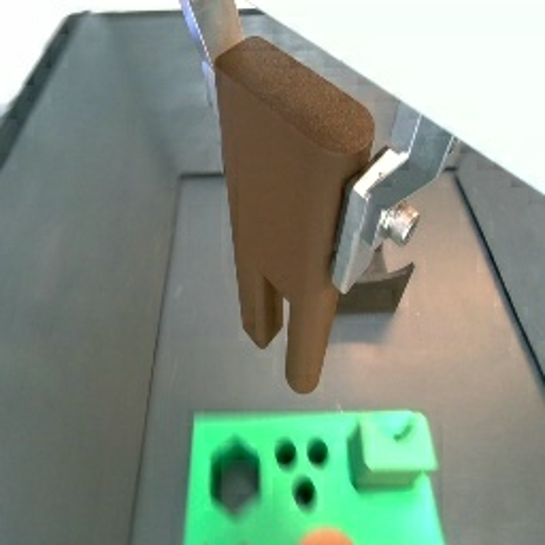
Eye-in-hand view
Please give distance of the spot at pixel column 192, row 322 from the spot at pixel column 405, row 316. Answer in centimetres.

29.4

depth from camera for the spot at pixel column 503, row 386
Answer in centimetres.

41.6

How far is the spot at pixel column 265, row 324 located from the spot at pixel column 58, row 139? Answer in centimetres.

35.8

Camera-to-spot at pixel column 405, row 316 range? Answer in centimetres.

46.3

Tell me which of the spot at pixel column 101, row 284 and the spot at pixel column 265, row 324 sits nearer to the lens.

spot at pixel column 265, row 324

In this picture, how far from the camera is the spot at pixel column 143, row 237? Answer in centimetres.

47.2

